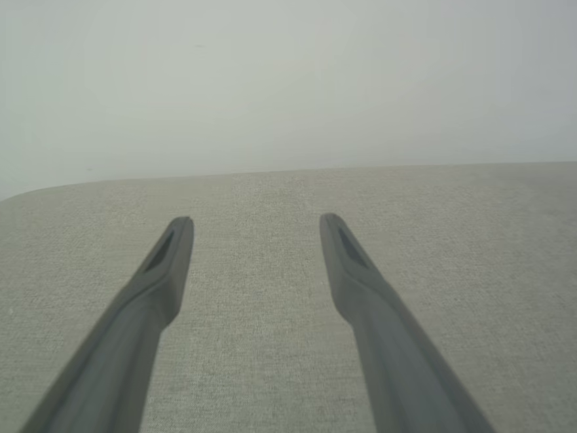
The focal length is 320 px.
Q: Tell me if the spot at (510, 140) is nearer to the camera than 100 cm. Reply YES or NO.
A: YES.
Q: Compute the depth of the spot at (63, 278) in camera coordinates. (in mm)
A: That's 280 mm.
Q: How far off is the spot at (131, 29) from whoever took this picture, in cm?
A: The spot at (131, 29) sits about 53.8 cm away.
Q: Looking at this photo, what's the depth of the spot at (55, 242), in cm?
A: About 33.0 cm.
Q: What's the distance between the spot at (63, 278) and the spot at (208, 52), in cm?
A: The distance is about 46.3 cm.
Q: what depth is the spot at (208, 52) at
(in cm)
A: 56.5 cm, roughly.
